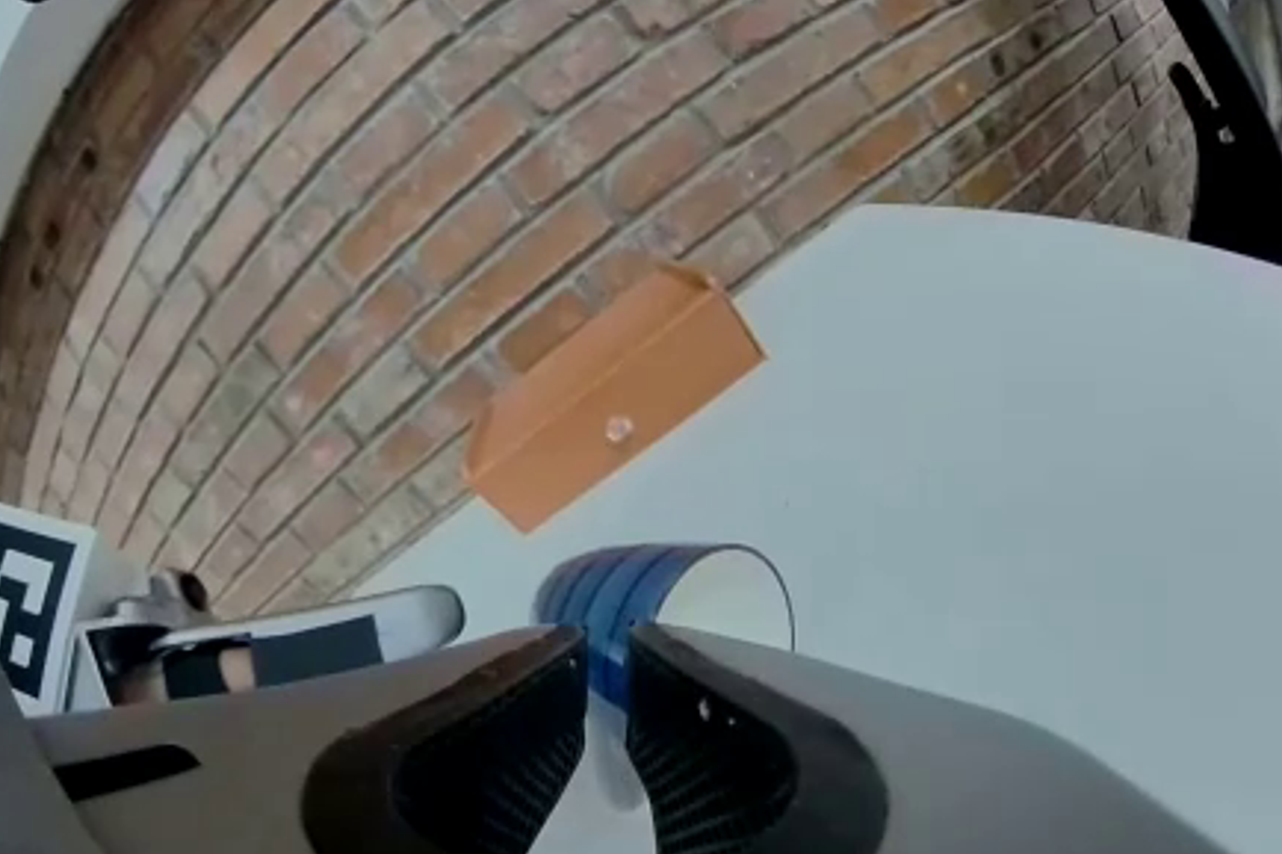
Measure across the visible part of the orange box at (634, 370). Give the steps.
Real size ≈ 23.8 cm
Opposite edges: (476, 493), (729, 298)
Apparent size = √((729 − 476)² + (493 − 298)²) = 319 px
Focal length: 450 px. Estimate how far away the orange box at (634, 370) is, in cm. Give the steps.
Depth = focal length × real size ÷ apparent size = 450 × 23.8 ÷ 319 = 33.6 cm
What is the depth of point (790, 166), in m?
0.39
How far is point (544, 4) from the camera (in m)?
0.32
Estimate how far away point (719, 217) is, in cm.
40.9
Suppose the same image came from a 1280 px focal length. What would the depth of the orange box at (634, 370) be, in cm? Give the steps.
Depth = focal length × real size ÷ apparent size = 1280 × 23.8 ÷ 319 = 95.5 cm
